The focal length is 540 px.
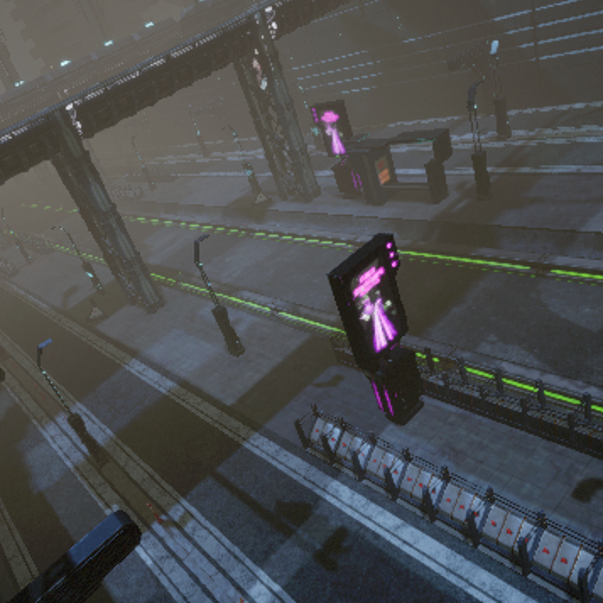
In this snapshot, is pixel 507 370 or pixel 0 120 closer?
pixel 507 370

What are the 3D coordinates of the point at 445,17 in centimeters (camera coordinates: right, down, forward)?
(928, -1910, 3899)

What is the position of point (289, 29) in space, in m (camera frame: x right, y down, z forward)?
(-0.94, -16.61, 33.71)

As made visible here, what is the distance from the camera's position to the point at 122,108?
26.9 meters

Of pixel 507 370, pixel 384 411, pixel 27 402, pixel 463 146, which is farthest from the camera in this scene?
pixel 463 146

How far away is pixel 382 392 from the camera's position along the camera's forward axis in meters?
17.5

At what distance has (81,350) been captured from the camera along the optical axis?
29.4 m

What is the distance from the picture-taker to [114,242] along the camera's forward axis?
92.1 feet

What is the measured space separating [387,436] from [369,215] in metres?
17.5

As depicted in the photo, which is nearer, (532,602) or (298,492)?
(532,602)

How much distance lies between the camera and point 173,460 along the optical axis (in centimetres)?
1962

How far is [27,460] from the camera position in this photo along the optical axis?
72.6 feet

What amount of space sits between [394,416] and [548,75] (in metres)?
28.8

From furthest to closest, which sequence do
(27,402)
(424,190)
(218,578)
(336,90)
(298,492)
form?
1. (336,90)
2. (424,190)
3. (27,402)
4. (298,492)
5. (218,578)

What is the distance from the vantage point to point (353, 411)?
1928cm

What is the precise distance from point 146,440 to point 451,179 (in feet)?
74.8

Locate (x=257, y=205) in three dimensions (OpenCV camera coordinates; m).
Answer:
(-3.46, -7.11, 40.09)

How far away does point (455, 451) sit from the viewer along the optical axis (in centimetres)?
1673

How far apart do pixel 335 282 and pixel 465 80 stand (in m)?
31.0

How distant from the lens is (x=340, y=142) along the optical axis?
33711 millimetres

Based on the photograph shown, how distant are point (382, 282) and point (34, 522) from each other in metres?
15.3

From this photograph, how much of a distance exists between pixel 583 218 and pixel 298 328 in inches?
510
